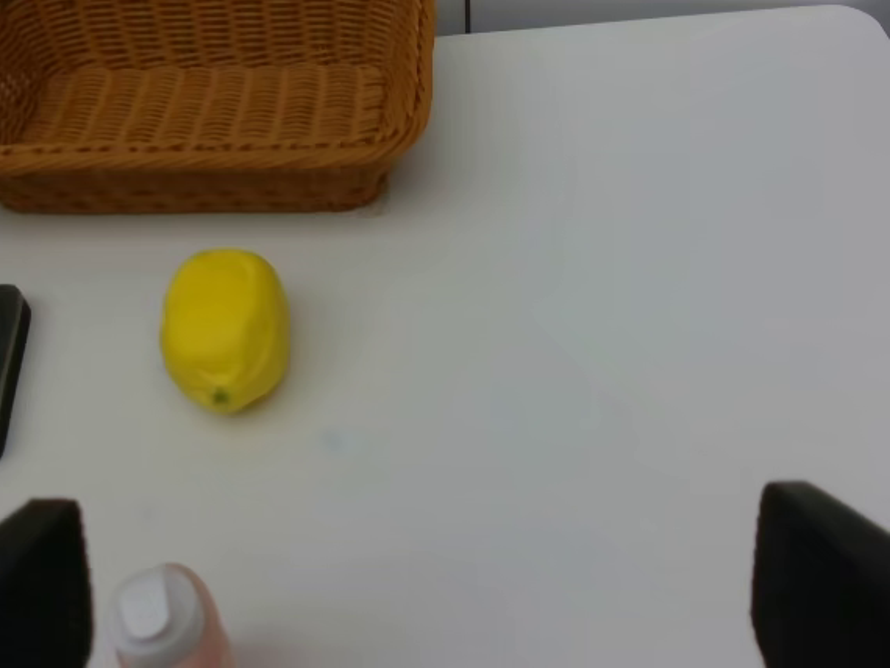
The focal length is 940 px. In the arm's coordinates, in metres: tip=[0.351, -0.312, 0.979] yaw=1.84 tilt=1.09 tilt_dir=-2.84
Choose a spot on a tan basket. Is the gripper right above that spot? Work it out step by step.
Tan basket: at (172, 186)
Where the gripper would land: below the image
Gap right in the image ≈ -0.137 m
Gap up in the image ≈ 0.324 m
Image right, in the arm's axes = (cos(yaw), sin(yaw)) = (cos(1.84), sin(1.84)) = (-0.266, 0.964)
Image up, in the arm's axes = (-sin(yaw), cos(yaw)) = (-0.964, -0.266)
Move = gap right × image right + gap up × image up = -0.137 × (-0.266, 0.964) + 0.324 × (-0.964, -0.266) = (-0.276, -0.218) m
New position = tip + move = (0.351, -0.312) + (-0.276, -0.218) = (0.075, -0.530) m
Length of the move = √((-0.276)² + (-0.218)²) = 0.352 m
Lined up (within 0.02 m)? 0.352 ≥ 0.02, so no
